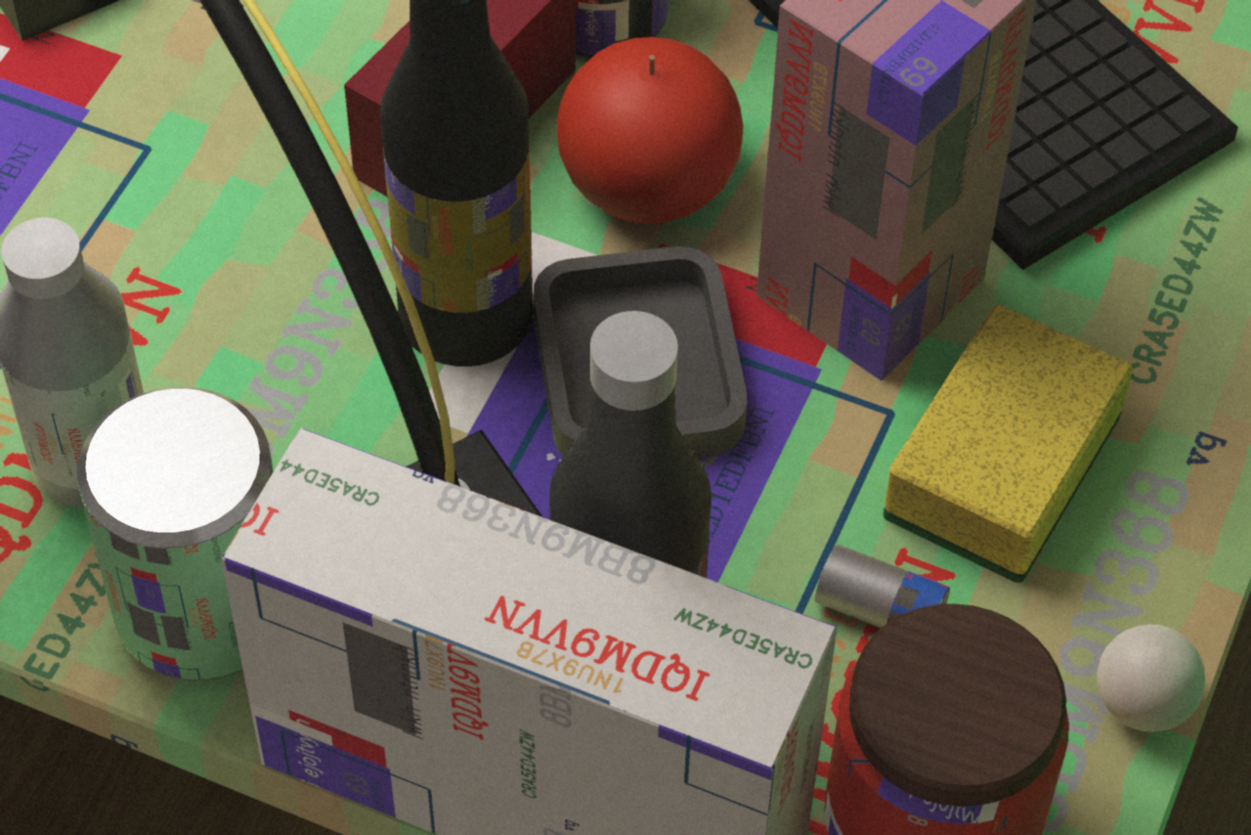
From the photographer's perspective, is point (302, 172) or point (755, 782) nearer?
point (755, 782)

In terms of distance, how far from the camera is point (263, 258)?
1.293 metres

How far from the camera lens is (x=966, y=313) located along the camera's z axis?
1.280 m

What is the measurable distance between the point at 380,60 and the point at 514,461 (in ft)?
0.632

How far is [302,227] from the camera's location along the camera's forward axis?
130.4 cm

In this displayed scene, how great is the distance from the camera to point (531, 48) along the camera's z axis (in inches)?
51.39

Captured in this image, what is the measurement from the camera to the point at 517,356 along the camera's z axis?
1.264 m

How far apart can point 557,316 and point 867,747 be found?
0.997 feet

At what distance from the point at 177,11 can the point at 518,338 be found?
0.849ft

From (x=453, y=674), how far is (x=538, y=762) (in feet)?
0.173

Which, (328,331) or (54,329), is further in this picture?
(328,331)

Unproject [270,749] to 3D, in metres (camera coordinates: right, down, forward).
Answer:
(-0.140, 0.131, 1.132)

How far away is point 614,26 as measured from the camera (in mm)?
1343

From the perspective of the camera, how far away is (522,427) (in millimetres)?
1242

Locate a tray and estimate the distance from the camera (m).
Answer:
(663, 293), 1.281 m

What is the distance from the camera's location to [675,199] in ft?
4.151

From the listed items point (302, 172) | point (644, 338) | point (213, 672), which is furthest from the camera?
point (213, 672)

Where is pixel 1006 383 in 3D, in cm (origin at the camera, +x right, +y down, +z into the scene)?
(16.1, -1.4, 121.2)
